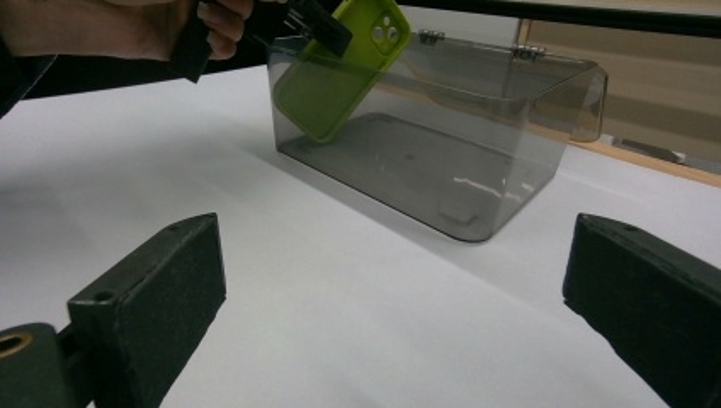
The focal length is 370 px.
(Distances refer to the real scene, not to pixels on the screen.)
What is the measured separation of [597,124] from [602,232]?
1.257 ft

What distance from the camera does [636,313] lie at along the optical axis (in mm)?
73

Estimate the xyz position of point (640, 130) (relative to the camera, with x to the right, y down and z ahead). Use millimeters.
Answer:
(936, -249, 1217)

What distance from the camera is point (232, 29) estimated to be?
280 millimetres

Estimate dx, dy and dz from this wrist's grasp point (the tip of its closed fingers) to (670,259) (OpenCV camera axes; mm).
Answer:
(50, 2, -43)

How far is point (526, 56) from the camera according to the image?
0.329 meters

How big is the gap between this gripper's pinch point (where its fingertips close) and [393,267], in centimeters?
12.0

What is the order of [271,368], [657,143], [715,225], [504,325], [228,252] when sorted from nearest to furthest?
1. [271,368]
2. [504,325]
3. [228,252]
4. [715,225]
5. [657,143]

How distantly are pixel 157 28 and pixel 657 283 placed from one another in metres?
0.331

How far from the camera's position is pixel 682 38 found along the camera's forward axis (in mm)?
1053

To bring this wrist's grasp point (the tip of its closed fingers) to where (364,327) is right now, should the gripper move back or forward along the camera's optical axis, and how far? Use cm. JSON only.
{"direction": "forward", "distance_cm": 7.7}

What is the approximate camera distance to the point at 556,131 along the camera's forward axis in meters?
0.270

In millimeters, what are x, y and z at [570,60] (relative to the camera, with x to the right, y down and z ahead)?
(178, -122, 309)

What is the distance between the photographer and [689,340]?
0.064m

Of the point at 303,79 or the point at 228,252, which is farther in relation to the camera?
the point at 303,79

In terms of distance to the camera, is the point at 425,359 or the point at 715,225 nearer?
the point at 425,359

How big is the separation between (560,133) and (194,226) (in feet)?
0.927

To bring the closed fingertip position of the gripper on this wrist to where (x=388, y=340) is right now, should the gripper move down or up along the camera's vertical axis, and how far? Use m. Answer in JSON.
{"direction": "down", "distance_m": 0.059}

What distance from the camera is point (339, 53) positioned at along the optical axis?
332mm

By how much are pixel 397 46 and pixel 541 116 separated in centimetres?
18.8

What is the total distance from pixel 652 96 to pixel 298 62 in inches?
52.32

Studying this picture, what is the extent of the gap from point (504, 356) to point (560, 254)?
0.330 ft

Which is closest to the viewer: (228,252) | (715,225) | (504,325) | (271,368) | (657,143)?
(271,368)

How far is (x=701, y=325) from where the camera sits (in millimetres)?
62

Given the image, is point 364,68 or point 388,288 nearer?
point 388,288

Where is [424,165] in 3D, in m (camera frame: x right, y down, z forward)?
(0.043, -0.026, 0.244)

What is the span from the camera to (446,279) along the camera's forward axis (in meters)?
0.221
